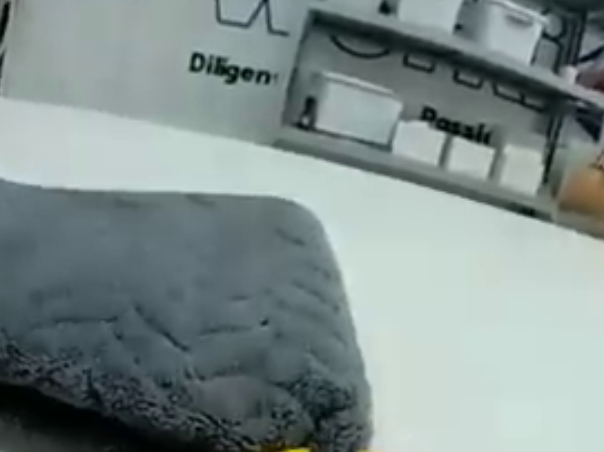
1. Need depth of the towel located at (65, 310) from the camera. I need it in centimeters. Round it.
13 centimeters.
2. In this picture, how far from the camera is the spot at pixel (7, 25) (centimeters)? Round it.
209 centimeters.
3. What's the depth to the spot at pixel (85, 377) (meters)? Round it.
0.11 meters.
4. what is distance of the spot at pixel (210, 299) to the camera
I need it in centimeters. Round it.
16 centimeters.
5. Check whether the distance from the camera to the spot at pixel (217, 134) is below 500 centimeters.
Yes.
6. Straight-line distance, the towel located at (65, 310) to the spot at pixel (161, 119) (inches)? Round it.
101 inches.
